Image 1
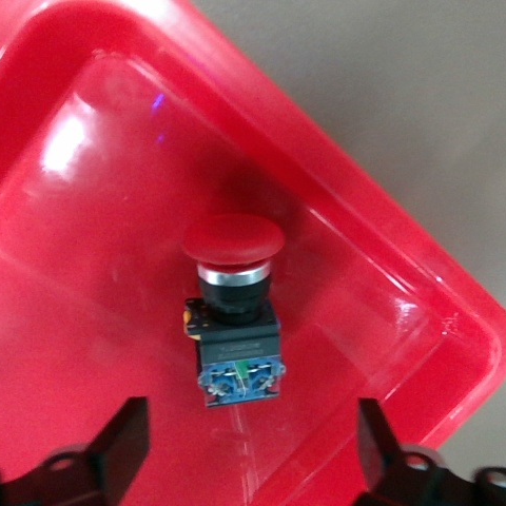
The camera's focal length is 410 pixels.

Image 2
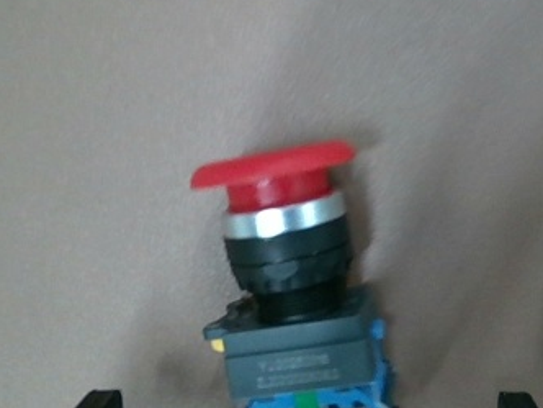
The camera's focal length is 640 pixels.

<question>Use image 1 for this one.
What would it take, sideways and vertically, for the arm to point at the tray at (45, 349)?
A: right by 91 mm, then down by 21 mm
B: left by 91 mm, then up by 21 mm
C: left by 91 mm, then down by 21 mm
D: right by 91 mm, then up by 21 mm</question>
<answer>B</answer>
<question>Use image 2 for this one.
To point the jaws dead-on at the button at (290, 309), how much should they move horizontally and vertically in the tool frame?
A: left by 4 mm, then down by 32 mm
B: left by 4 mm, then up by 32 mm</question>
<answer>B</answer>
